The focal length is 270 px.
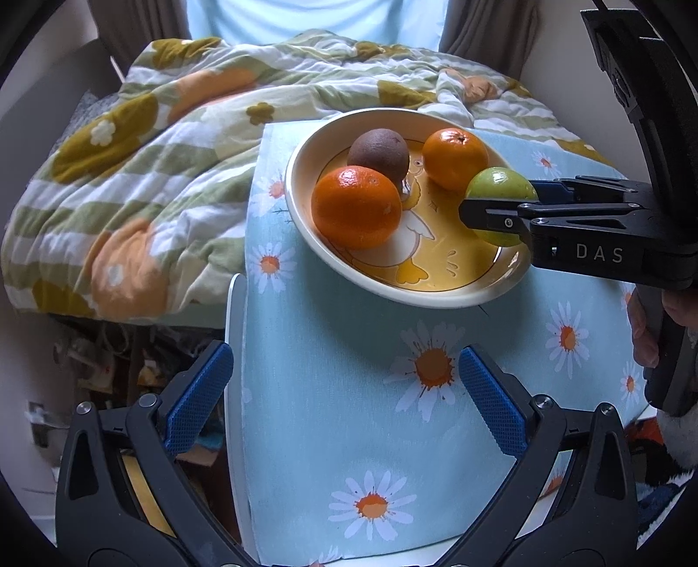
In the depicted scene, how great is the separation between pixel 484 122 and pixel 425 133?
602 mm

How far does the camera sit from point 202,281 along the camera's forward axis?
0.375 meters

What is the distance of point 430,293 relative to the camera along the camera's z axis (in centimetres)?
17.0

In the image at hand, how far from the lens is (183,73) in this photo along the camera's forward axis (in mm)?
546

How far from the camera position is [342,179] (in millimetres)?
155

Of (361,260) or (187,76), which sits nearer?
(361,260)

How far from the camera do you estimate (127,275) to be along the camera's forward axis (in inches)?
14.77

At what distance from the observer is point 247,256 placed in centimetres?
17.9

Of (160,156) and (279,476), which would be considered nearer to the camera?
(279,476)

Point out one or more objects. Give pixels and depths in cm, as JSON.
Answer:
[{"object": "apple", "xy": [497, 186], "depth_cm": 14.2}, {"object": "blue daisy cloth", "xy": [340, 436], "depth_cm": 13.6}, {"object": "bowl", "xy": [301, 218], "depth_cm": 16.0}, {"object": "rumpled flowered quilt", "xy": [175, 144], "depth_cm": 45.4}]

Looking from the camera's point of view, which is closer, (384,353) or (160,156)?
(384,353)

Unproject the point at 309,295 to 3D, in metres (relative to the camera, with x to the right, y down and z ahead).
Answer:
(-0.025, 0.019, 0.177)

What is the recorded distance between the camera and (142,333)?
0.548 metres

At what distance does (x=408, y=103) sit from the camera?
1.907ft

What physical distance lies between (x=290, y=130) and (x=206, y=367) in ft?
0.843

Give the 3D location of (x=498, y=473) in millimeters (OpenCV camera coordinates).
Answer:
(103, 141, 120)

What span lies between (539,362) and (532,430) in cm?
14.2

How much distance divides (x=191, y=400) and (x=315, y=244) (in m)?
0.106
